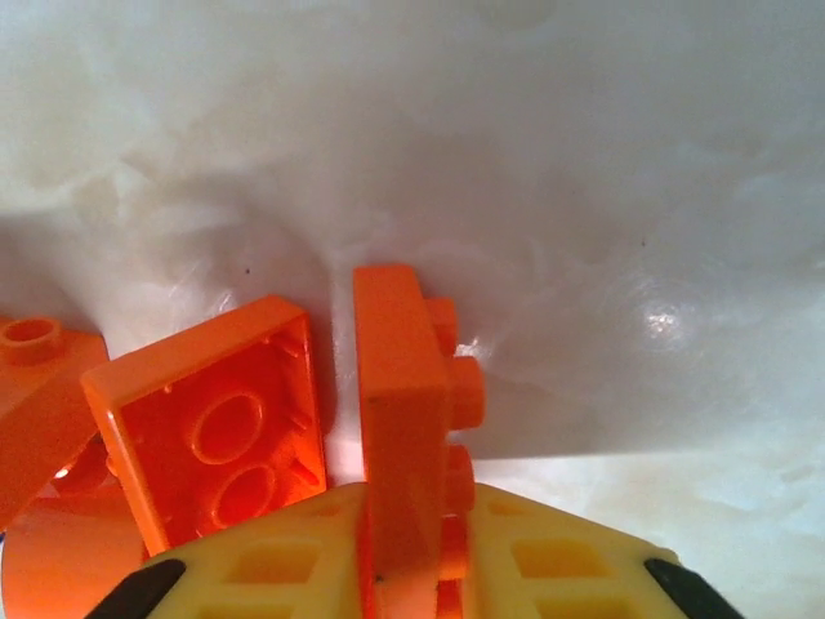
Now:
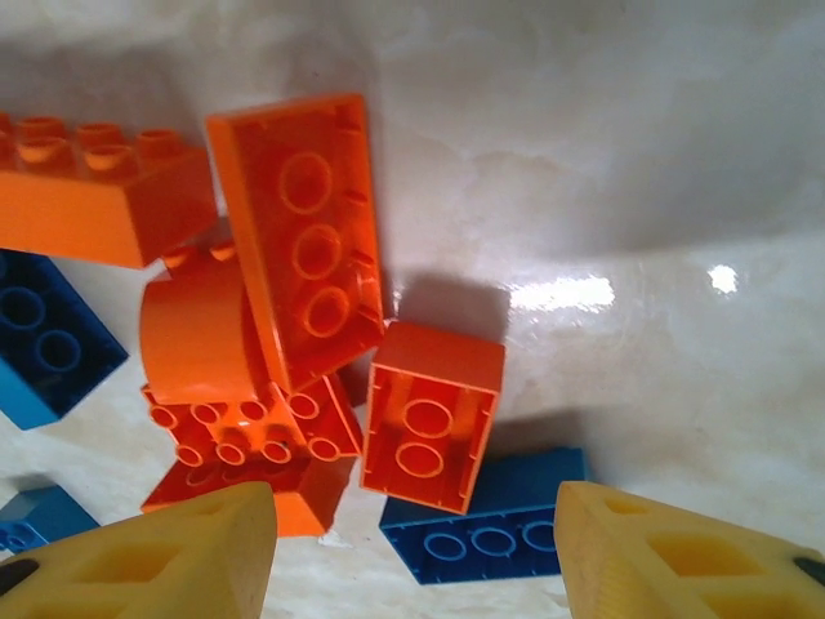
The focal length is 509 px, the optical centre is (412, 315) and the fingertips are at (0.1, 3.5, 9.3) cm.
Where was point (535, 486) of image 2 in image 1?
out of view
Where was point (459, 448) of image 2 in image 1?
out of view
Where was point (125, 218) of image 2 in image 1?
out of view
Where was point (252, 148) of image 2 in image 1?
[149, 420]
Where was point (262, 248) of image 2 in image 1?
[164, 531]
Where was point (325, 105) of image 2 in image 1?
[257, 339]
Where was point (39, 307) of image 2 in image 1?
out of view
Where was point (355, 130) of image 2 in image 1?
[297, 352]
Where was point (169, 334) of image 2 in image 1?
[46, 580]
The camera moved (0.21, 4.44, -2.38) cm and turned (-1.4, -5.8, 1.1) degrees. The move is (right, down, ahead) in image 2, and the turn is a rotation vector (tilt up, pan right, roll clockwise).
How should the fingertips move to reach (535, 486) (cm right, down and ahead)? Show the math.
Same point in image 1: out of view, so can't triangulate
Depth ~ 14.4 cm
Right of the camera = (x - centre x) * depth / focal length = (535 - 412) * 14.4 / 509 = 3.5 cm
Down from the camera = (y - centre y) * depth / focal length = (486 - 315) * 14.4 / 509 = 4.8 cm
From the fingertips = (right, down, depth) - fingertips = (3.5, 4.8, 14.4) - (0.1, 3.5, 9.3) = (3.4, 1.3, 5.1) cm
Between the fingers? no
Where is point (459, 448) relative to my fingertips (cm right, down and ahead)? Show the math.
Same point in image 1: out of view, so can't triangulate
Depth ~ 14.3 cm
Right of the camera = (x - centre x) * depth / focal length = (459 - 412) * 14.3 / 509 = 1.3 cm
Down from the camera = (y - centre y) * depth / focal length = (448 - 315) * 14.3 / 509 = 3.7 cm
From the fingertips = (right, down, depth) - fingertips = (1.3, 3.7, 14.3) - (0.1, 3.5, 9.3) = (1.2, 0.2, 5.0) cm
Between the fingers? no
